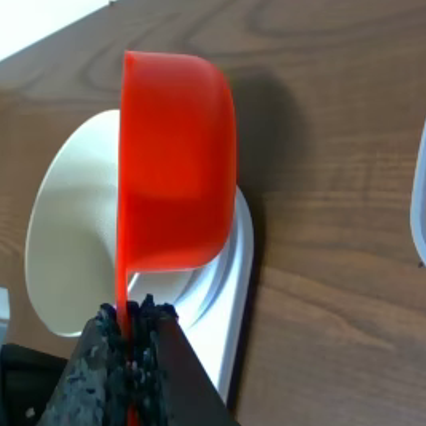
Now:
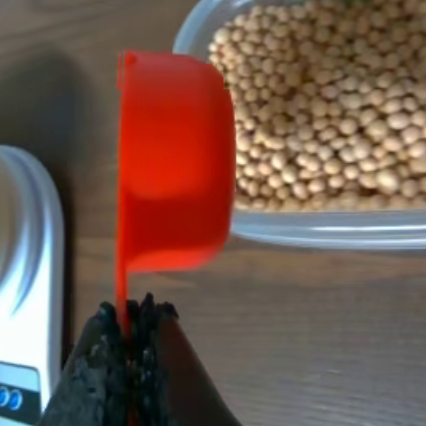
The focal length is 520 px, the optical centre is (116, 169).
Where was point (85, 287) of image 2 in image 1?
[265, 320]
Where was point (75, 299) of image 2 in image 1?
[254, 330]
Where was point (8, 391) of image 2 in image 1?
hidden
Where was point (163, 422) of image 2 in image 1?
on the gripper
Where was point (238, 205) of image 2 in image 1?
out of view
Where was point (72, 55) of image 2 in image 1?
[286, 83]
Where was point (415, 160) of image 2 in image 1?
out of view
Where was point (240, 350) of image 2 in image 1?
out of view
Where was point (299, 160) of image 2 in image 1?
out of view
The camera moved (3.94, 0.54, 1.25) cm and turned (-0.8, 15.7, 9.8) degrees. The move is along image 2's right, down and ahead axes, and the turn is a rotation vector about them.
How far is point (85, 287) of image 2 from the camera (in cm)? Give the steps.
Same point in image 1: (265, 320)
Lens distortion: small
Corrected for the turn = (265, 320) rotated by (0.8, -15.7, -9.8) degrees = (141, 291)
Parallax in x = 141 - 85 = 56 px
Pixels from centre = 141 - 116 = 25 px
Depth = (focal length * move right - pixels from centre * move ahead) / parallax = (520 * 3.94 - 25 * 1.25) / 56 = (2048.8 - 31.25) / 56 = 2017.55 / 56 = 36.0 cm
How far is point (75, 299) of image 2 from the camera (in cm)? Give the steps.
Same point in image 1: (254, 330)
Lens distortion: small
Corrected for the turn = (254, 330) rotated by (0.8, -15.7, -9.8) degrees = (132, 303)
Parallax in x = 132 - 75 = 57 px
Pixels from centre = 132 - 116 = 16 px
Depth = (focal length * move right - pixels from centre * move ahead) / parallax = (520 * 3.94 - 16 * 1.25) / 57 = (2048.8 - 20) / 57 = 2028.8 / 57 = 35.6 cm
